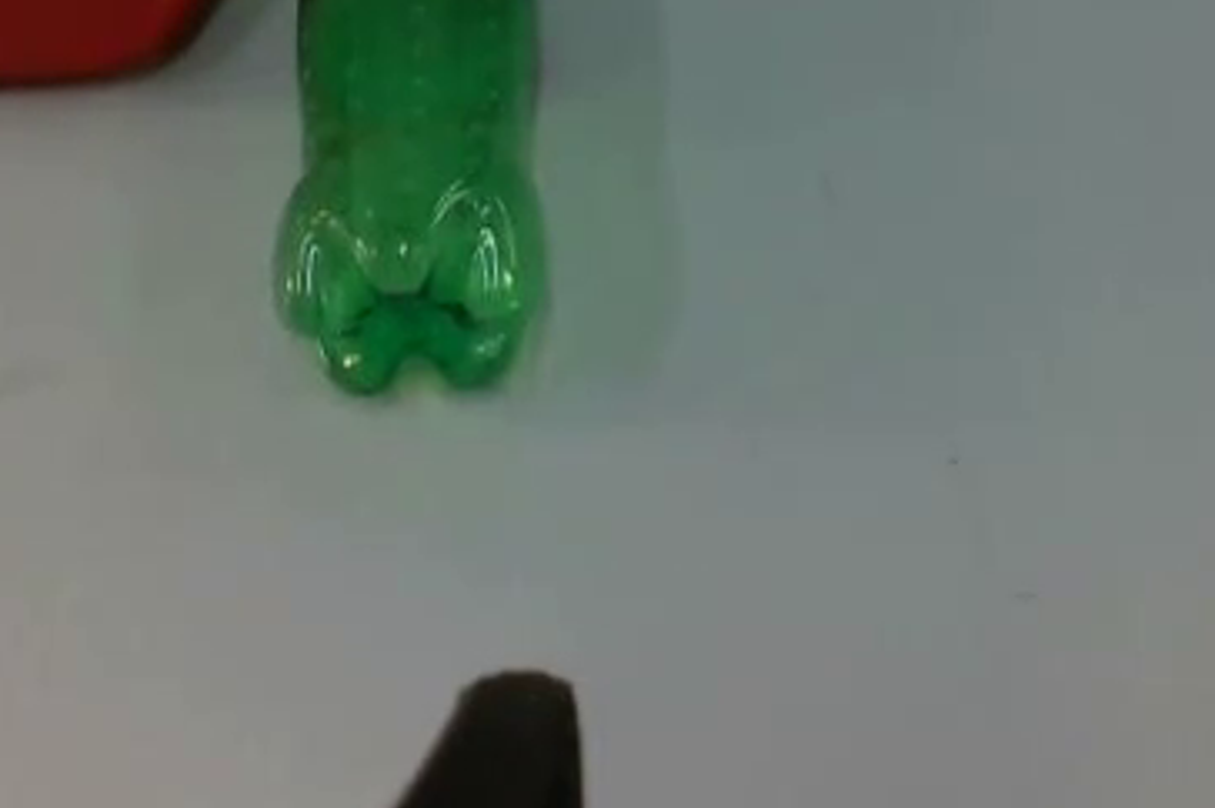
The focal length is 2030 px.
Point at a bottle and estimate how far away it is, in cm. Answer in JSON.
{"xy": [415, 232], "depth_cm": 45.0}
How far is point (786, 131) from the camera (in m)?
0.53
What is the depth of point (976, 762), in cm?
41.7
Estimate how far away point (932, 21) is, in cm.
55.3
